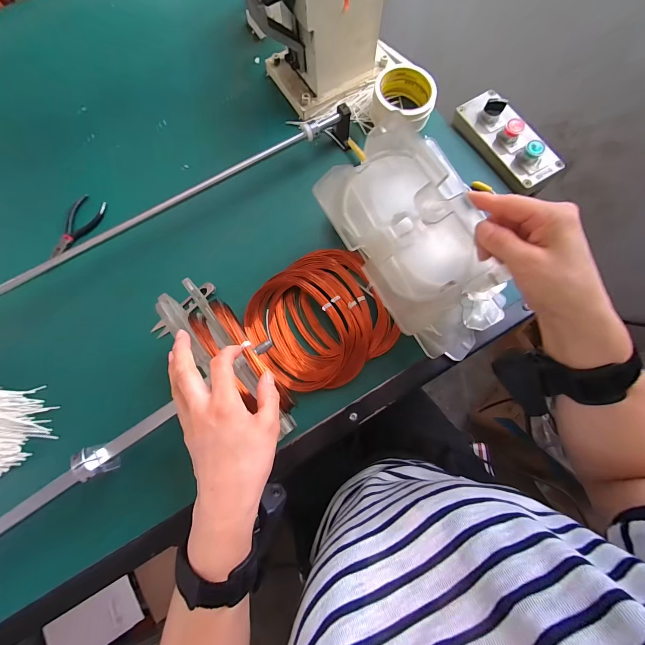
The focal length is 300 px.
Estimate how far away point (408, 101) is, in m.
0.446
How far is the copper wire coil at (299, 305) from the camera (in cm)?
39.8
